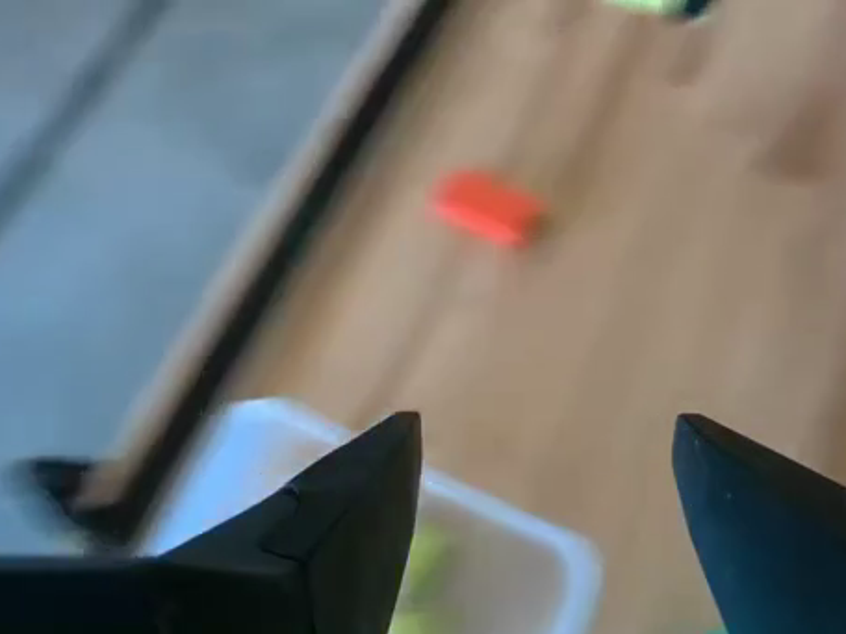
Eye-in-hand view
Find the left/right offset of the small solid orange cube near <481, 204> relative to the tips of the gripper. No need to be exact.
1 inch to the left

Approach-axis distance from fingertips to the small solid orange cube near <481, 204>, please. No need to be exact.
11 inches

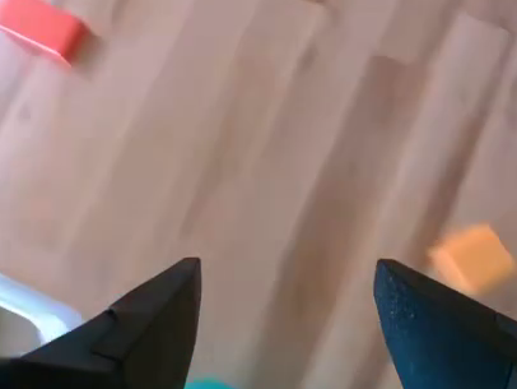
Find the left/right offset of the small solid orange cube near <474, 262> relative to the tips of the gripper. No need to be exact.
4 inches to the right

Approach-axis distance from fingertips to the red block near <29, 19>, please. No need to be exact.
9 inches

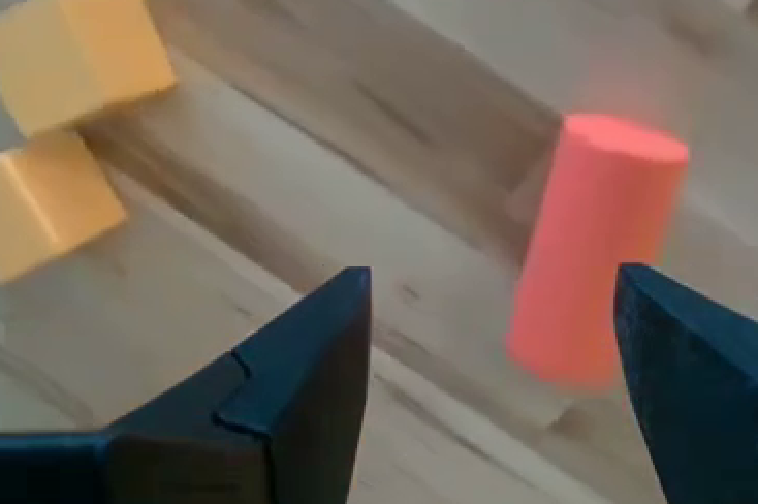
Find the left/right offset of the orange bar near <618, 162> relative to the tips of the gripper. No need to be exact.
1 inch to the right

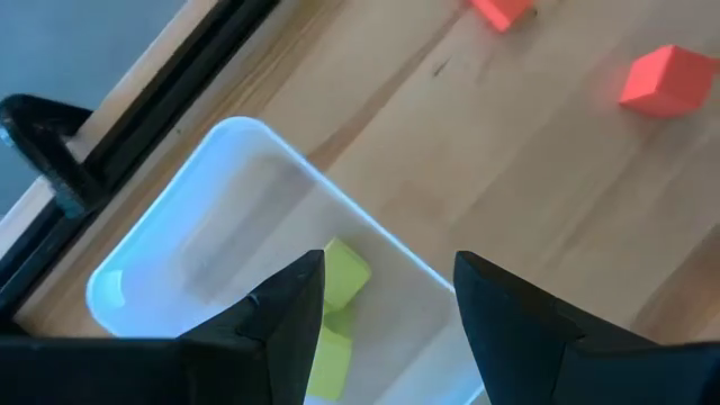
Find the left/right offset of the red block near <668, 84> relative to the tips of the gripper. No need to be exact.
7 inches to the right

